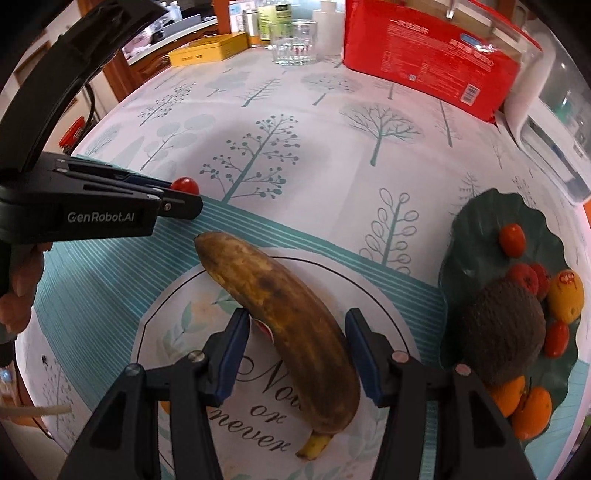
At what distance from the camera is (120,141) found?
0.23 m

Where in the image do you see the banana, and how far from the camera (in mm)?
[284,314], 103 mm

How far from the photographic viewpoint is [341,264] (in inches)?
5.78

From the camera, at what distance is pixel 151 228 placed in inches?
3.51

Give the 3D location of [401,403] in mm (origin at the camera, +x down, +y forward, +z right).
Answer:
(46, 53, 32)

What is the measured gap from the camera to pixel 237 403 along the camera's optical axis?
0.11 m

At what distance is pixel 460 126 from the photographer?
22.0 centimetres

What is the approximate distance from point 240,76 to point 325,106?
0.571 feet

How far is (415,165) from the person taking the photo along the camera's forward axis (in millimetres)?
183

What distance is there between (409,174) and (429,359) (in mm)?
154

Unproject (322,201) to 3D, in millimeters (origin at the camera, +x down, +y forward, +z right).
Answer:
(-40, 166, 20)

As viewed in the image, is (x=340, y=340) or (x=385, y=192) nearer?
(x=340, y=340)

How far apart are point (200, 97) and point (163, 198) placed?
24.4 centimetres

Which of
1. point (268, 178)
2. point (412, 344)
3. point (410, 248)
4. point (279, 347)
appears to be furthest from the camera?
point (268, 178)

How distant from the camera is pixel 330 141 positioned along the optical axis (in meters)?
0.19

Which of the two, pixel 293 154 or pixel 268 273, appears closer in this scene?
pixel 268 273

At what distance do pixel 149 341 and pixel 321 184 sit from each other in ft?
0.58

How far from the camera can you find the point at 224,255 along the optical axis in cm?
12.0
